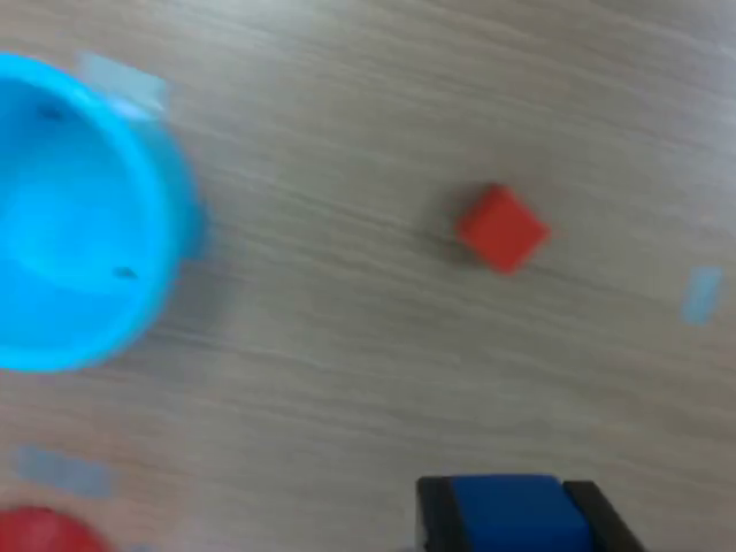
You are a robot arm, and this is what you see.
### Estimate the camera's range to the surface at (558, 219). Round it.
about 30 centimetres

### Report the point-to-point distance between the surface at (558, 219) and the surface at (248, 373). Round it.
about 15 centimetres

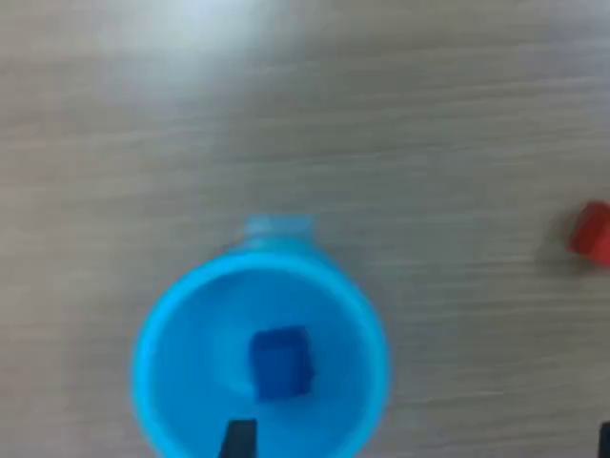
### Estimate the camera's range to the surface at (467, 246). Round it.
about 29 centimetres

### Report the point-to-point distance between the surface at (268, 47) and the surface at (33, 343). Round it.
about 19 centimetres

